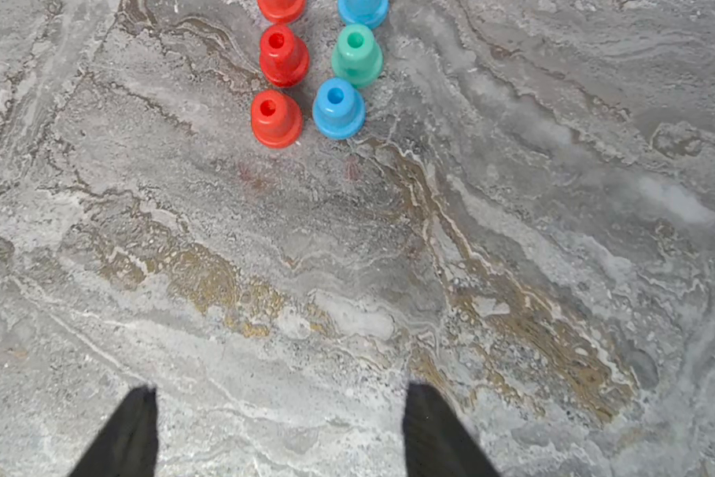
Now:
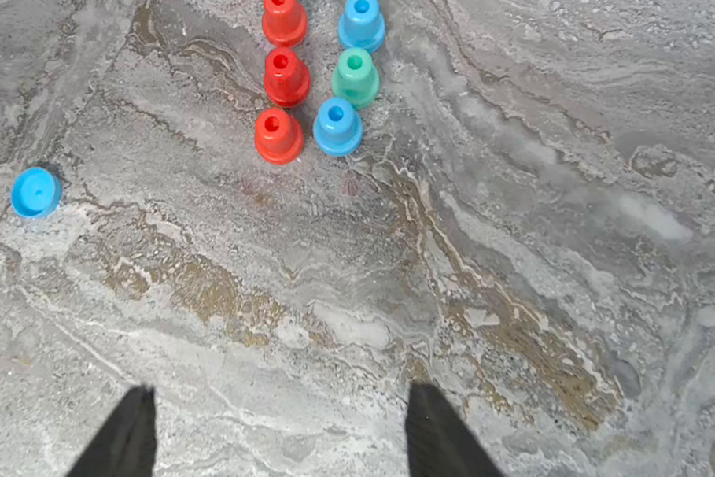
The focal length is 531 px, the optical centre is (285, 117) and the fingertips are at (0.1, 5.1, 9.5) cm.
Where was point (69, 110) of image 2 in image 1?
[58, 94]
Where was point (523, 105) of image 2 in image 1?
[536, 82]
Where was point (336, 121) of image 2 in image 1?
[336, 103]
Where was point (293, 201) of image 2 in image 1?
[293, 187]
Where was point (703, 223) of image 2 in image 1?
out of view
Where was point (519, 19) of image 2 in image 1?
out of view
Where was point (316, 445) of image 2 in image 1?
[319, 437]
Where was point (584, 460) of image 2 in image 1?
[597, 453]
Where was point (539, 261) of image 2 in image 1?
[552, 247]
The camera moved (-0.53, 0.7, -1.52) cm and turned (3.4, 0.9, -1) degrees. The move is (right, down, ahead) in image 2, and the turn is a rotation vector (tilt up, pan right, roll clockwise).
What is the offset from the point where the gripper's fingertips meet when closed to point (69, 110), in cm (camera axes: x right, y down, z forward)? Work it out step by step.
In image 1: (58, 94)
Lens distortion: small
With the camera's turn undone = (58, 94) rotated by (-3.4, -0.9, 1) degrees = (48, 121)
Parallax in x = 48 - 69 = -21 px
Pixels from centre = 48 - 285 = -237 px
Depth = (focal length * move right - pixels from centre * move ahead) / parallax = (531 * (-0.53) - (-237) * (-1.52)) / (-21) = (-281.43 - 360.24) / (-21) = -641.67 / (-21) = 30.6 cm
Right of the camera = (x - centre x) * depth / focal length = (69 - 285) * 30.6 / 531 = -12.4 cm
Down from the camera = (y - centre y) * depth / focal length = (110 - 117) * 30.6 / 531 = -0.4 cm
Offset = (right, down, depth) - fingertips = (-12.4, -0.4, 30.6) - (0.1, 5.1, 9.5) = (-12.5, -5.5, 21.1) cm
Between the fingers? no
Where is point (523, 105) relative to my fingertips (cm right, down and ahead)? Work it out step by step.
In image 1: (536, 82)
Lens distortion: small
With the camera's turn undone = (536, 82) rotated by (-3.4, -0.9, 1) degrees = (526, 118)
Parallax in y = 118 - 105 = 13 px
Pixels from centre = 118 - 117 = 1 px
Depth = (focal length * move down - pixels from centre * move ahead) / parallax = (531 * 0.7 - 1 * (-1.52)) / 13 = (371.7 - (-1.52)) / 13 = 373.22 / 13 = 28.7 cm
Right of the camera = (x - centre x) * depth / focal length = (523 - 285) * 28.7 / 531 = 12.9 cm
Down from the camera = (y - centre y) * depth / focal length = (105 - 117) * 28.7 / 531 = -0.6 cm
Offset = (right, down, depth) - fingertips = (12.9, -0.6, 28.7) - (0.1, 5.1, 9.5) = (12.8, -5.7, 19.2) cm
Between the fingers? no
